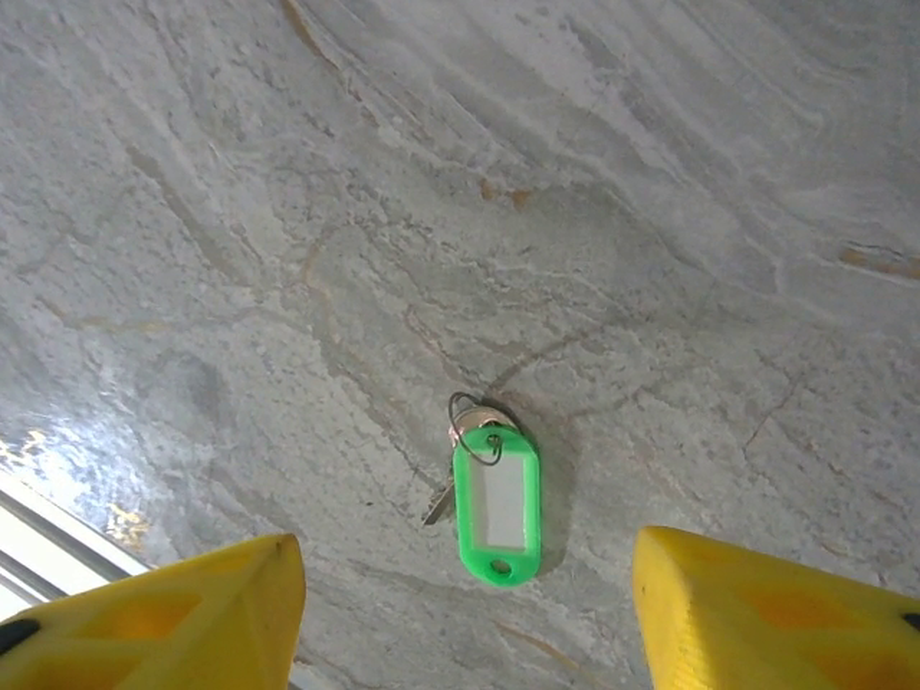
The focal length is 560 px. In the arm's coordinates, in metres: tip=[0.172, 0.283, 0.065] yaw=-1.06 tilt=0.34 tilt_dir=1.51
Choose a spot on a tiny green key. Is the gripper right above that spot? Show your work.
Tiny green key: at (496, 477)
Going straight down, the gripper lands at: (522, 439)
Gap right in the picture ≈ -0.006 m
Gap up in the picture ≈ -0.011 m
Picture right, in the arm's axes = (cos(yaw), sin(yaw)) = (cos(-1.06), sin(-1.06)) = (0.489, -0.872)
Picture up, in the arm's axes = (-sin(yaw), cos(yaw)) = (0.872, 0.489)
Move = gap right × picture right + gap up × picture up = -0.006 × (0.489, -0.872) + (-0.011) × (0.872, 0.489) = (-0.013, 0.000) m
Target = tip + move = (0.172, 0.283) + (-0.013, 0.000) = (0.159, 0.283) m
Distance to move = √((-0.013)² + 0.000²) = 0.013 m
Lined up (within 0.02 m)? 0.013 < 0.02, so yes
